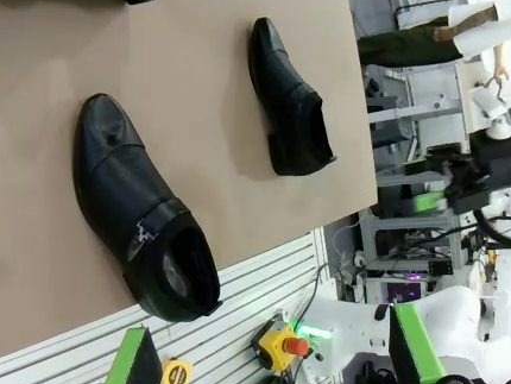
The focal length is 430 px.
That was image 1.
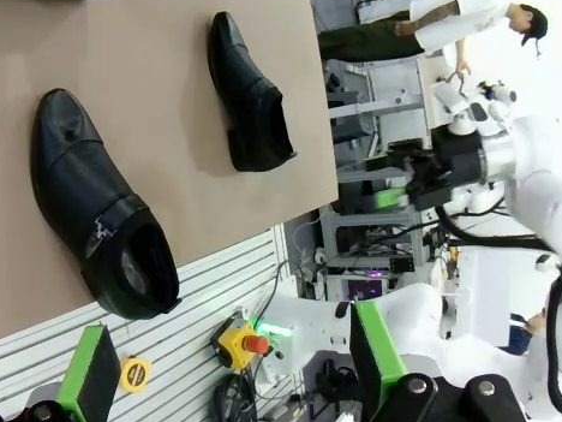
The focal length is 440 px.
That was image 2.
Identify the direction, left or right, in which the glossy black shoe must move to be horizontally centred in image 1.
Right

